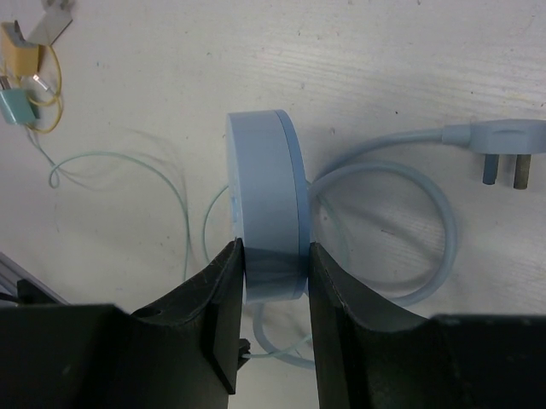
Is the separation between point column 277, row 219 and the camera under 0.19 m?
yep
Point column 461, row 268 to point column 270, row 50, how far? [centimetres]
about 20.8 cm
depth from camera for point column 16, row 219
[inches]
about 21.3 in
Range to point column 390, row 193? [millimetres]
about 232 mm
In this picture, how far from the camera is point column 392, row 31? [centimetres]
about 21.1 cm
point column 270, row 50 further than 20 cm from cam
yep
